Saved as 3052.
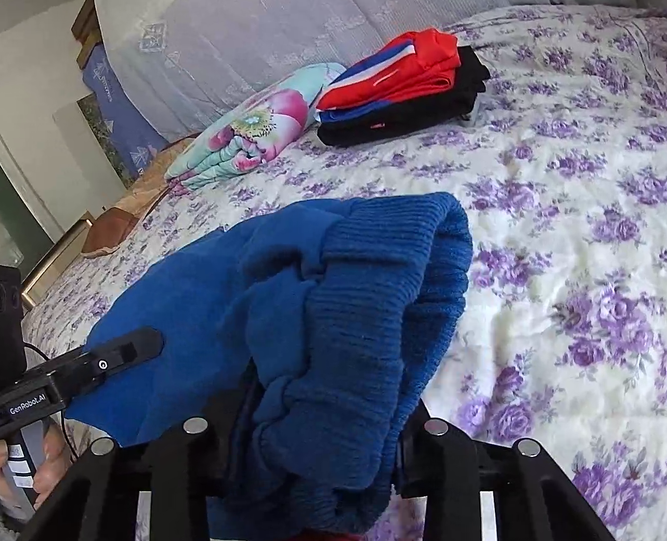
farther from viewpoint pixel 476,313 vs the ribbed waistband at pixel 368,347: pixel 476,313
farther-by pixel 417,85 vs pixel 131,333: 237 millimeters
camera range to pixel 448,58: 366 millimeters
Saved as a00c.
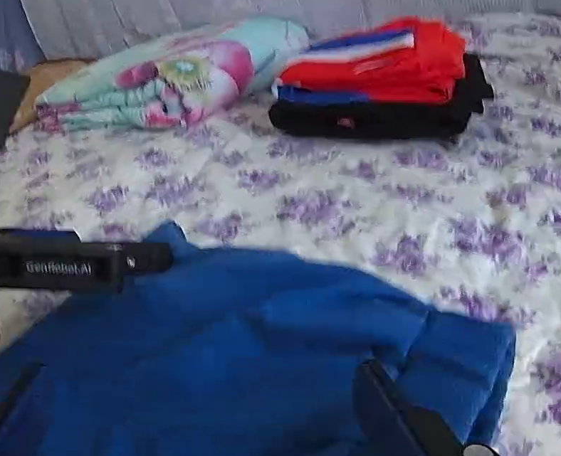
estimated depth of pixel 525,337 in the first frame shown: 154 millimeters
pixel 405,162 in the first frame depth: 377 millimeters
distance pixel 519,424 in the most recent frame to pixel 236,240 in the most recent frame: 258 millimeters
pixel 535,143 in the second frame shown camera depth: 499 millimeters
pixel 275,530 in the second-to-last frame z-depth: 78 millimeters
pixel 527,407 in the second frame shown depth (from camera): 186 millimeters
